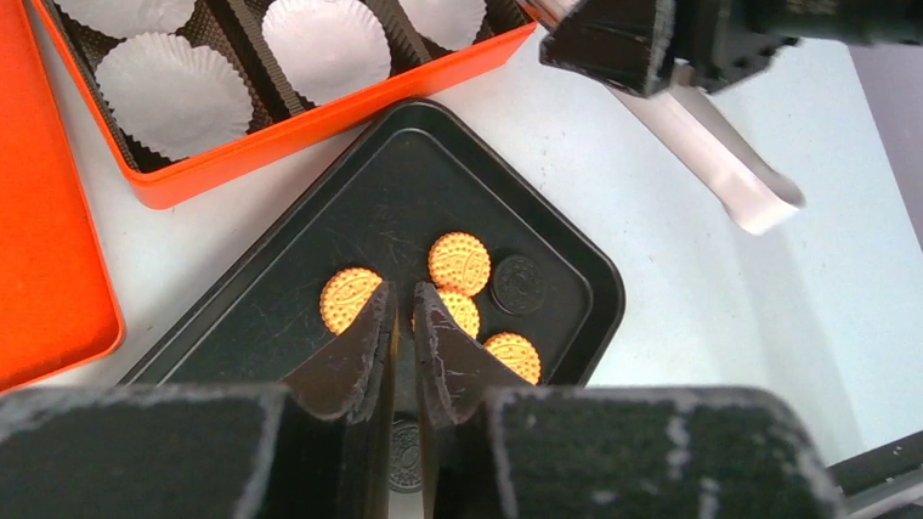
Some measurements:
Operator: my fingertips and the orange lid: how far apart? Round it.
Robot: 27cm
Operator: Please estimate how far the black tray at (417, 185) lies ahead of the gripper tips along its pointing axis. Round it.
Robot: 20cm
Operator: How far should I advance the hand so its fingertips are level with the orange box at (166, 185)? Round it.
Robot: 13cm
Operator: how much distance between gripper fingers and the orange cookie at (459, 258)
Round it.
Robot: 24cm
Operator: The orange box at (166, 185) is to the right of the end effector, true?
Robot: no
